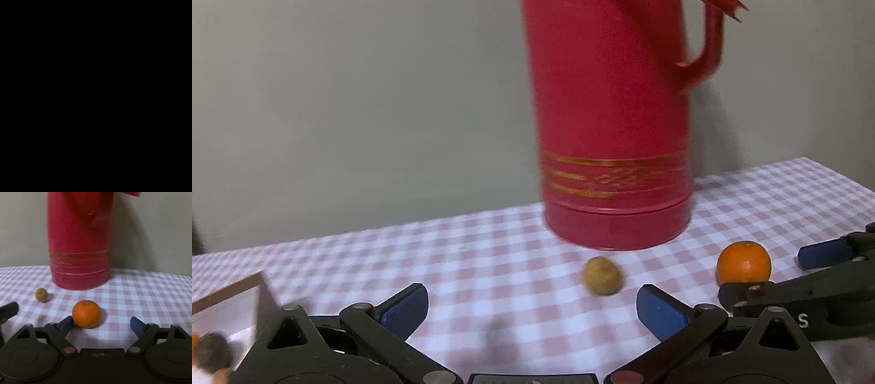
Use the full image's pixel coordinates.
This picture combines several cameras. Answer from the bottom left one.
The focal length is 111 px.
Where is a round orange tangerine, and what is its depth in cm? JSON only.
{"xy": [86, 313], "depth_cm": 12.4}
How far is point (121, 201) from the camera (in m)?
0.228
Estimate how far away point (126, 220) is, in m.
0.261
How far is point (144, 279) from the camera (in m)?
0.279
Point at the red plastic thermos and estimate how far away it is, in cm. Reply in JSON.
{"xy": [80, 240], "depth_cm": 17.1}
